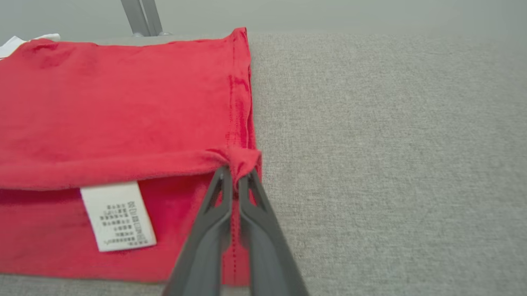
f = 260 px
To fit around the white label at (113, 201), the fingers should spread 0.026 metres.
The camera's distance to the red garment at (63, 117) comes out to 0.212 metres.
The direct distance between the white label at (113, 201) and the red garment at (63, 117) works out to 0.138 metres.
